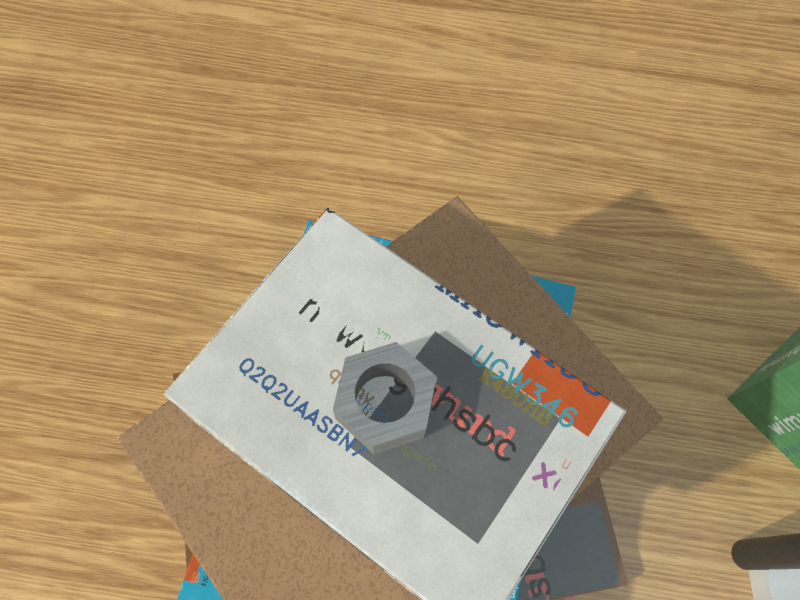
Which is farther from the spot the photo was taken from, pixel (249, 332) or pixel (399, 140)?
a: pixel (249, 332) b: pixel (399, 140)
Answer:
b
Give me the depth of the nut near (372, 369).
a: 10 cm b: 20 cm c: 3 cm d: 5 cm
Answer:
b
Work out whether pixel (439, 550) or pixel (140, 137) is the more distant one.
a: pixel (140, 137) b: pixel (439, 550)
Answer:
a
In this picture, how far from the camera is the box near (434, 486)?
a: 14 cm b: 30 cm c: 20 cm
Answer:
c
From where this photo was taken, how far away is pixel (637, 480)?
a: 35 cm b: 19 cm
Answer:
a
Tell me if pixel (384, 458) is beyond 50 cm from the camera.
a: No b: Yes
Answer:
a
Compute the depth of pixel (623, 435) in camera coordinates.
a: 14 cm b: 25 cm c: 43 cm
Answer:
b
